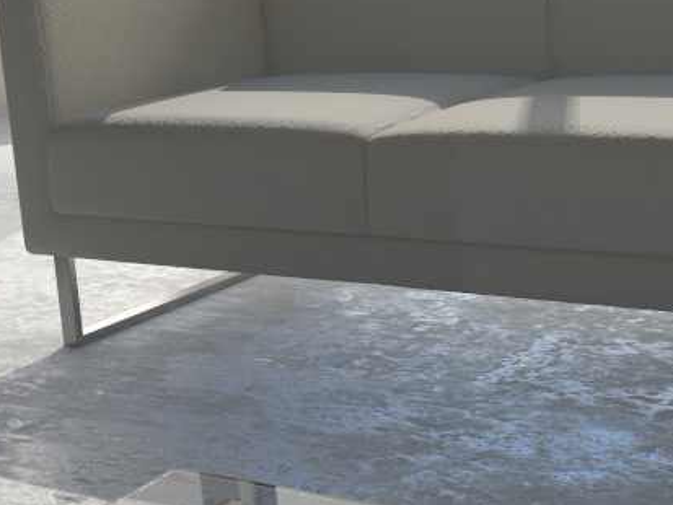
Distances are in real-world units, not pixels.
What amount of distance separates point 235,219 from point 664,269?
2.06 ft

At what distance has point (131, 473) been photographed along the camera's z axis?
177cm

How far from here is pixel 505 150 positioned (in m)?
1.83

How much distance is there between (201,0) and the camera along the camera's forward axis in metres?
2.56

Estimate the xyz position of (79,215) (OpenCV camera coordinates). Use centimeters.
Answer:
(-40, -6, 227)

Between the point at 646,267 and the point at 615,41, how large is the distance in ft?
2.25

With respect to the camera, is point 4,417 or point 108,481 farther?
point 4,417

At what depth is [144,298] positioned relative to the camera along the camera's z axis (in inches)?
104

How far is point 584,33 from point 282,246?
67 centimetres

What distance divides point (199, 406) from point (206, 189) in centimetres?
32

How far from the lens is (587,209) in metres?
1.79

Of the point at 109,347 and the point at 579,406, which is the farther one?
the point at 109,347

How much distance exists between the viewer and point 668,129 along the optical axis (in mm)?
1759

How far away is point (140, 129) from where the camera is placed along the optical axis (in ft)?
7.04

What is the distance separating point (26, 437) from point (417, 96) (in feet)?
2.52

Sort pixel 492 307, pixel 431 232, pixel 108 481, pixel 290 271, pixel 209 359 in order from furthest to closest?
pixel 492 307, pixel 209 359, pixel 290 271, pixel 431 232, pixel 108 481

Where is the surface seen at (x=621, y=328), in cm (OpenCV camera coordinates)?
(45, 12, 227)

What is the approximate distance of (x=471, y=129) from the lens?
1.88 m

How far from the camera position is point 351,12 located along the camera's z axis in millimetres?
2605

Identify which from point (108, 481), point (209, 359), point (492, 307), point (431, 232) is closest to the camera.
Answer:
point (108, 481)

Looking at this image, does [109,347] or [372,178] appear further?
[109,347]

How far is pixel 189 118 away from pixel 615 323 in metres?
0.75

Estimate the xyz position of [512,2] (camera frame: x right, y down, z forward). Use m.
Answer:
(0.29, -0.41, 2.44)
